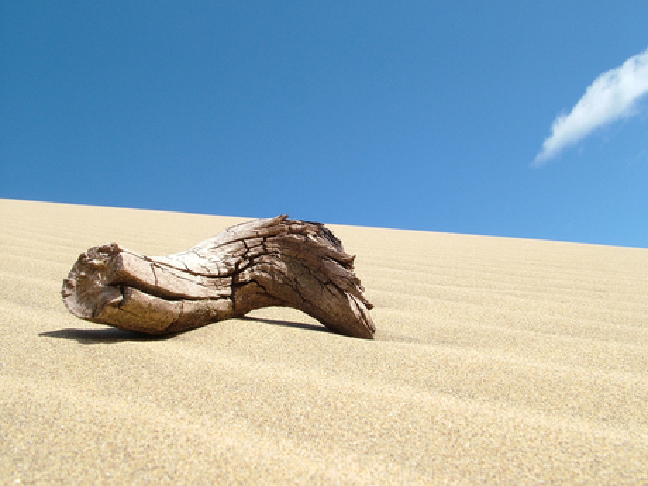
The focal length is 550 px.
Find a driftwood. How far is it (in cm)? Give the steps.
Pixel: (223, 281)
Opposite edges: (62, 289), (352, 275)
Apparent span = √((352 − 62)² + (289 − 275)²) = 290 px
Actual span ≈ 34.0 cm
Distance from the camera = focal length × actual span / apparent span = 550 × 34.0 / 290 = 64.5 cm
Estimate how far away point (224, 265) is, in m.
0.636
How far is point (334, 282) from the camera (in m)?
0.663
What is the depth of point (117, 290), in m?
0.538
